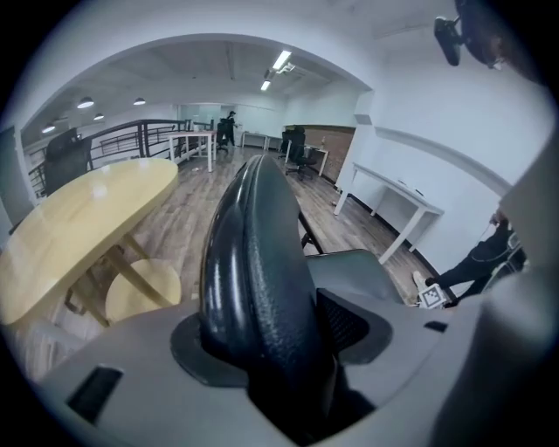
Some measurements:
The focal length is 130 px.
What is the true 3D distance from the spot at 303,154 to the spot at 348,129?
It comes to 1.24 m.

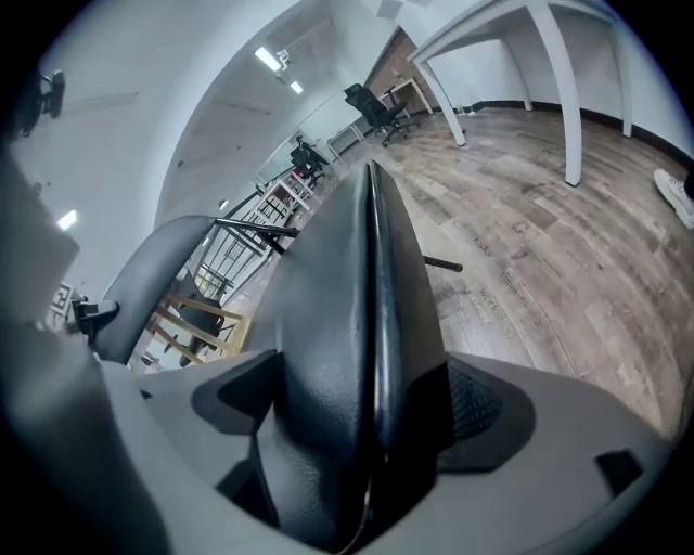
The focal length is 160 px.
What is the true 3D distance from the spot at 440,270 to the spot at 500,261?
It comes to 0.21 m.

